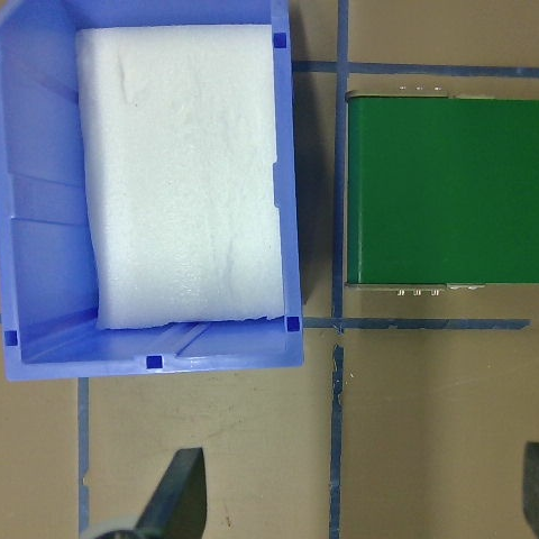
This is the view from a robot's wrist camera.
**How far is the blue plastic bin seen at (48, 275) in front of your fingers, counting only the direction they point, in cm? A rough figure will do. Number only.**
23

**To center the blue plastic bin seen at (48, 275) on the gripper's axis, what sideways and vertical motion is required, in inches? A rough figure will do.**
9 to the left and 1 up

